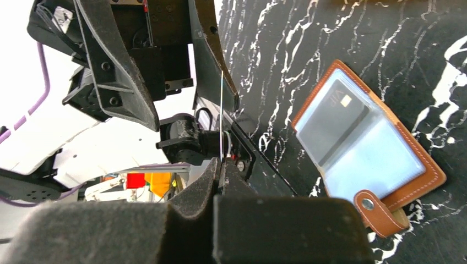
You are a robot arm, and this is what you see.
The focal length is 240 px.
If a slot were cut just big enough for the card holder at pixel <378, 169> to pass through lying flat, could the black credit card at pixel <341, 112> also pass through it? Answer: yes
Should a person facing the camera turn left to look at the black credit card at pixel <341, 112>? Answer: yes
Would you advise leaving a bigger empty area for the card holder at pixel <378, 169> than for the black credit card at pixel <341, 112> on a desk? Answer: yes
